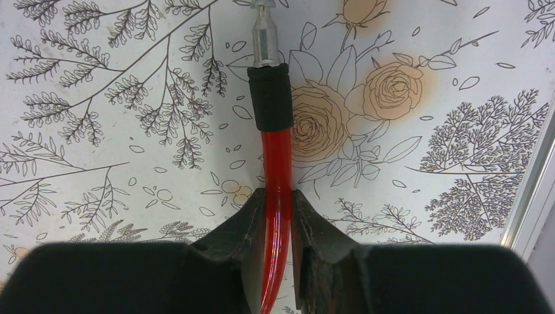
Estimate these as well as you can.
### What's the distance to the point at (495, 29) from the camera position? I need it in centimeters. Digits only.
11.3

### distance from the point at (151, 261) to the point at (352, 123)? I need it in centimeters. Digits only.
11.5

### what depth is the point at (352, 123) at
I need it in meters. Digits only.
0.133

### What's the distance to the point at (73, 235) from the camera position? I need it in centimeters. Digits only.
16.7

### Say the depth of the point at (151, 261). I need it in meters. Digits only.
0.032

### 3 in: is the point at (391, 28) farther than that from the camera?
Yes

